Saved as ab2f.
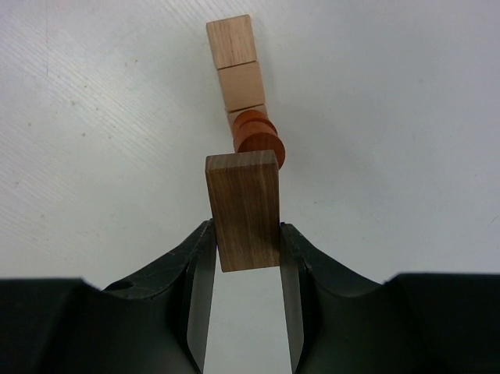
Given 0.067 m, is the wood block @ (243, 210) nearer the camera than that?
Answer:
no
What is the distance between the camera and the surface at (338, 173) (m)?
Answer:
0.292 m
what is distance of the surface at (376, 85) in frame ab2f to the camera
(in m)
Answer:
0.261 m
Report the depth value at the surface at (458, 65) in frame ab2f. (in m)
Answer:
0.262 m
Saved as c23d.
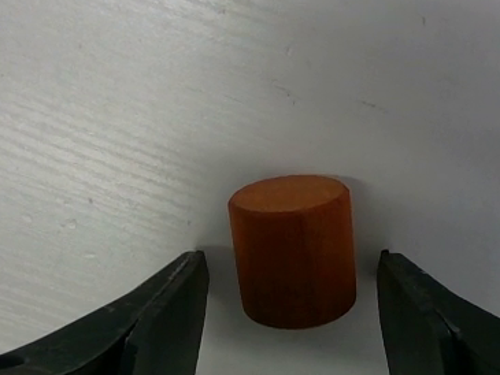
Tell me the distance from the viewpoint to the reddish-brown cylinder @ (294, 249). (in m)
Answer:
0.121 m
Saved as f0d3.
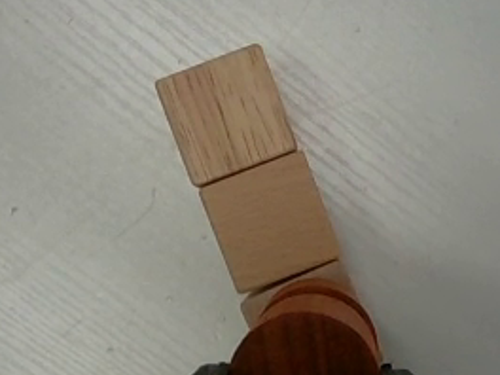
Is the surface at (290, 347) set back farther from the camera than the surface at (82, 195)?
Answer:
no
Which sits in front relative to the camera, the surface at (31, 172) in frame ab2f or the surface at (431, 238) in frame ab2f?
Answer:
the surface at (31, 172) in frame ab2f
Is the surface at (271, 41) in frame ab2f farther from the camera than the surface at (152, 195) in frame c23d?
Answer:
yes
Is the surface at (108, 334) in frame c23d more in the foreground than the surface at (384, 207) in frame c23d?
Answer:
yes
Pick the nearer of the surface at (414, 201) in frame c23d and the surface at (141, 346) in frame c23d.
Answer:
the surface at (141, 346) in frame c23d
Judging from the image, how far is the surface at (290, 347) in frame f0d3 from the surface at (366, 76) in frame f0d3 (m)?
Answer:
0.113 m
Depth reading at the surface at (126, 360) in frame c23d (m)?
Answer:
0.083 m
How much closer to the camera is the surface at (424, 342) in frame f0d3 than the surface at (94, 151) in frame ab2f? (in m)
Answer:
0.034 m
